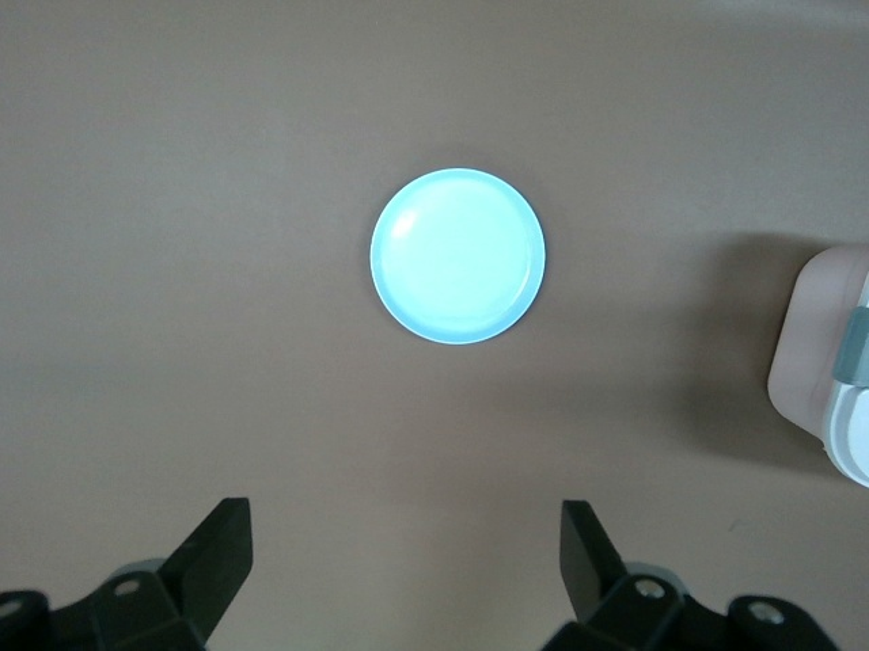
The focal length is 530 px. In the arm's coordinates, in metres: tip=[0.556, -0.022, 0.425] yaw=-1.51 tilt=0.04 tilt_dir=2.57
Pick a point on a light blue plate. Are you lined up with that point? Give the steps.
Light blue plate: at (456, 243)
Where the gripper would land: (437, 344)
Error right in the picture ≈ 0.024 m
Error up in the picture ≈ 0.109 m
Picture right, in the arm's axes = (cos(yaw), sin(yaw)) = (cos(-1.51), sin(-1.51)) = (0.061, -0.998)
Picture up, in the arm's axes = (-sin(yaw), cos(yaw)) = (0.998, 0.061)
Move = error right × picture right + error up × picture up = 0.024 × (0.061, -0.998) + 0.109 × (0.998, 0.061) = (0.110, -0.017) m
New position = tip + move = (0.556, -0.022) + (0.110, -0.017) = (0.666, -0.039) m
Length of the move = √(0.110² + (-0.017)²) = 0.111 m
Lined up (within 0.02 m)? 0.111 ≥ 0.02, so no
